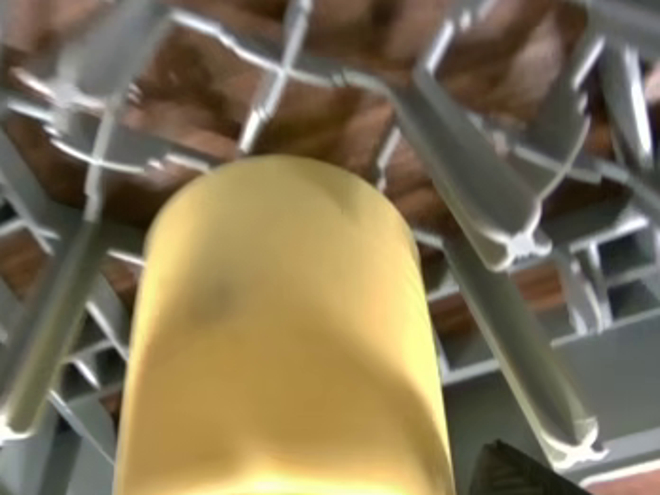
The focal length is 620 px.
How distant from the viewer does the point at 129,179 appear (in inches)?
7.03

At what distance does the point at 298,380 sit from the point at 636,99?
4.81 inches

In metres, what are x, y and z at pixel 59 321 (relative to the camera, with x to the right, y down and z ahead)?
(-0.063, 0.018, 0.136)

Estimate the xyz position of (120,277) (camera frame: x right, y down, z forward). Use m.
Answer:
(-0.070, 0.010, 0.197)

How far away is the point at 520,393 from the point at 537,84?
0.088 m

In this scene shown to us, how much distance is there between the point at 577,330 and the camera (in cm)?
21.7

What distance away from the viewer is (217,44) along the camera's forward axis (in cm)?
16.6

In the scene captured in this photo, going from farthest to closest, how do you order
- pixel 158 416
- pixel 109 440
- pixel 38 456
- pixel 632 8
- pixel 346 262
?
pixel 109 440, pixel 38 456, pixel 632 8, pixel 346 262, pixel 158 416

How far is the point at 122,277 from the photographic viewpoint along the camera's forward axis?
19.8 centimetres

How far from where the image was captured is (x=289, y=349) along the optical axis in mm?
113

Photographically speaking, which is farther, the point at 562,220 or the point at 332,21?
the point at 562,220

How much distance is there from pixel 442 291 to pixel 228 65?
0.095 meters

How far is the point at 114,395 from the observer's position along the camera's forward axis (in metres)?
0.219

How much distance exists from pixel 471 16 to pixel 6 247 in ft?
0.511

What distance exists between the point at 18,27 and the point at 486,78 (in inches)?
5.12

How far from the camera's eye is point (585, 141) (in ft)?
0.616

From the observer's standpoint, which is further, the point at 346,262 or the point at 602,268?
the point at 602,268

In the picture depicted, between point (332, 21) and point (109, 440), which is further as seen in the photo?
point (109, 440)

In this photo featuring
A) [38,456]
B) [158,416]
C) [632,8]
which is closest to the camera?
[158,416]

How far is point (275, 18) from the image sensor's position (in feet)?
0.536

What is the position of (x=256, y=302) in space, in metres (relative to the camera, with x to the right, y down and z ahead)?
(-0.014, 0.011, 0.119)

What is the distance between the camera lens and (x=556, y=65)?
18.0cm

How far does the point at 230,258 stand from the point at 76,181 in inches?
3.30
